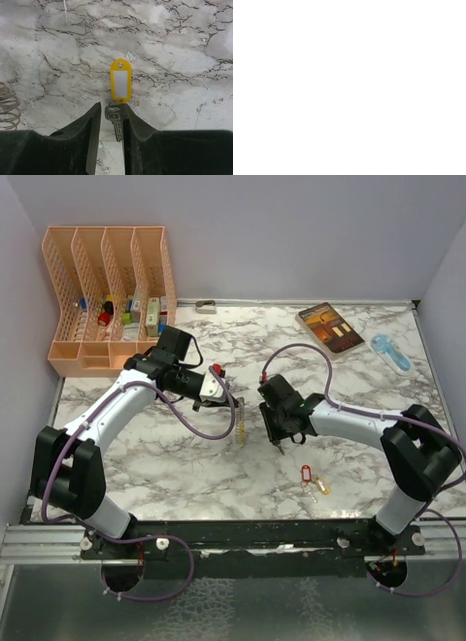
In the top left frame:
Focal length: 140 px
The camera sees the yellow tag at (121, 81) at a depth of 0.157 m.
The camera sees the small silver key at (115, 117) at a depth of 0.170 m.
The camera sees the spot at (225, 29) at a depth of 0.133 m.
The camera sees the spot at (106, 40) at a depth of 0.143 m.
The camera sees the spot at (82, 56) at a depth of 0.150 m.
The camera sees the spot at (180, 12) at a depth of 0.130 m.
